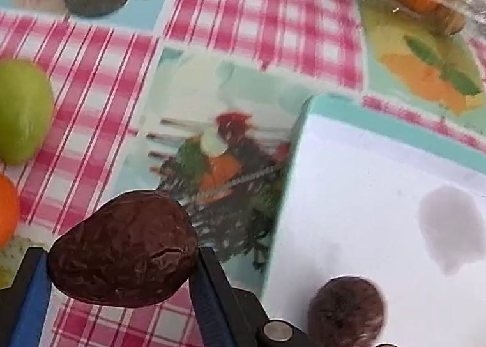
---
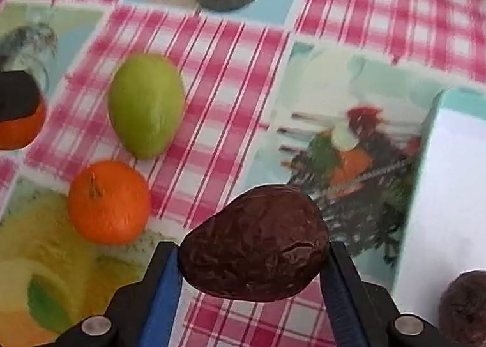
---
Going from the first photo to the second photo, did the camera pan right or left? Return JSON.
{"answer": "left"}
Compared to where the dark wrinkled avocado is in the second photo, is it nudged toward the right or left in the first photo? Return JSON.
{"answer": "left"}
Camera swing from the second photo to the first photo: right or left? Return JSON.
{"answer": "right"}
